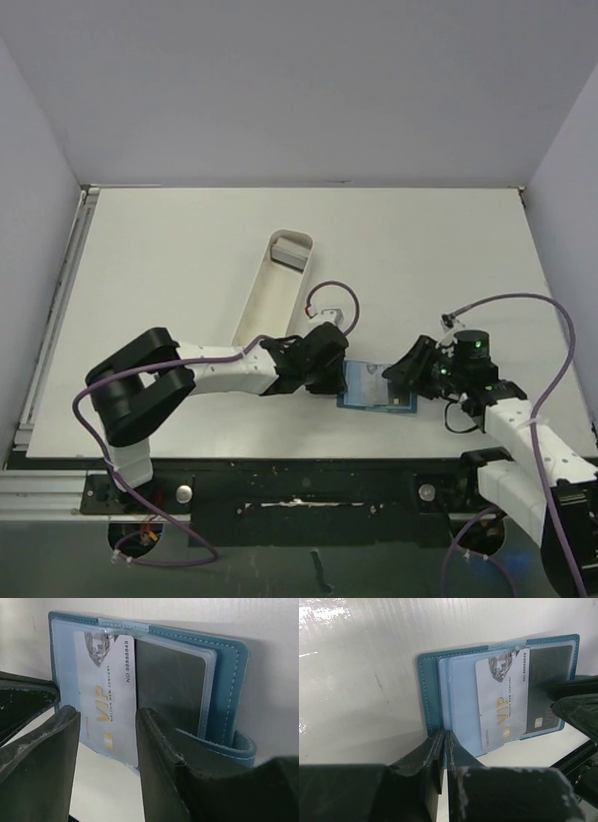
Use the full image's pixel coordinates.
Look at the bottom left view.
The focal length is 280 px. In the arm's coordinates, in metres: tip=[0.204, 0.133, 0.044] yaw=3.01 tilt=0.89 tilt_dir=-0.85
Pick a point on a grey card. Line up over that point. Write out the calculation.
Grey card: at (106, 683)
Spot straight below the gripper: (132, 697)
Gap right in the image ~ -0.022 m
Gap up in the image ~ 0.002 m
Image right, in the arm's axes = (cos(yaw), sin(yaw)) = (cos(3.01), sin(3.01)) = (-0.991, 0.131)
Image up, in the arm's axes = (-sin(yaw), cos(yaw)) = (-0.131, -0.991)
Move = gap right * image right + gap up * image up = -0.022 * (-0.991, 0.131) + 0.002 * (-0.131, -0.991) = (0.022, -0.005) m
Goal = tip + move = (0.204, 0.133) + (0.022, -0.005) = (0.226, 0.128) m
Distance to move = sqrt(0.022**2 + (-0.005)**2) = 0.023 m
Already lined up (within 0.02 m)? 0.023 >= 0.02, so no
